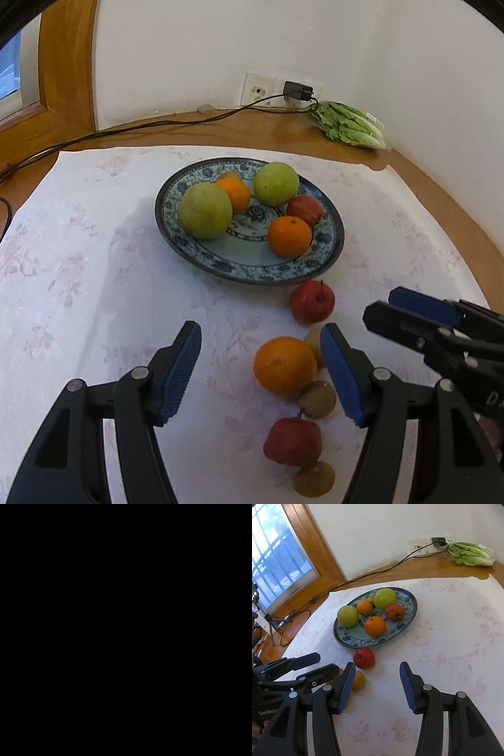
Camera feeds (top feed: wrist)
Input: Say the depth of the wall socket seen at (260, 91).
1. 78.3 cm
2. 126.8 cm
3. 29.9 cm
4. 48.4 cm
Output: 4. 48.4 cm
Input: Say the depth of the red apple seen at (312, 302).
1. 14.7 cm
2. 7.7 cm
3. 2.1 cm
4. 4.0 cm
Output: 1. 14.7 cm
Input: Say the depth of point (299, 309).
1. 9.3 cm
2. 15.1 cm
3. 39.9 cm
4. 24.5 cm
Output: 2. 15.1 cm
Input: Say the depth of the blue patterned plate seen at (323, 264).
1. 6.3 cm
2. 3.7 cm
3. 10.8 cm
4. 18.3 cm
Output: 4. 18.3 cm
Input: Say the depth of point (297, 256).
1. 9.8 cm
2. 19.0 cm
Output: 2. 19.0 cm
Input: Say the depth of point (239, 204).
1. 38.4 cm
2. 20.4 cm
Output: 2. 20.4 cm
